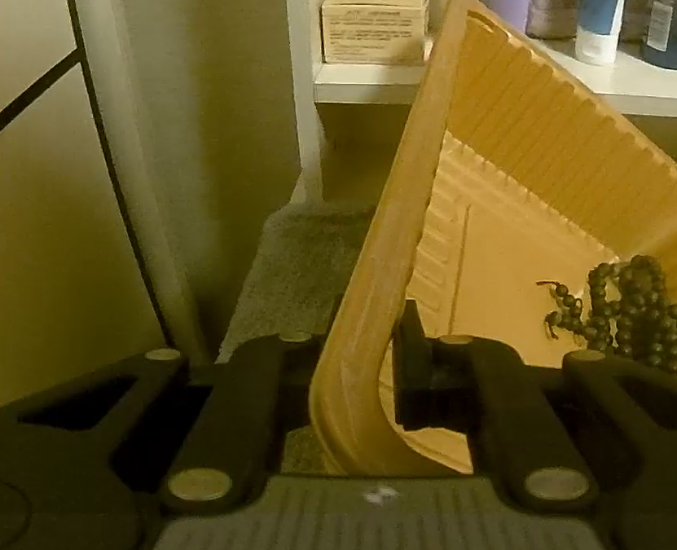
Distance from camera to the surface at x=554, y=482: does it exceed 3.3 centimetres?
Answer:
yep
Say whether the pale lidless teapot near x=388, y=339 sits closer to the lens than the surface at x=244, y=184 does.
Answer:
pale lidless teapot not visible
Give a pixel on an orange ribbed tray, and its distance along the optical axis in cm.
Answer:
x=559, y=152, 30.8 centimetres
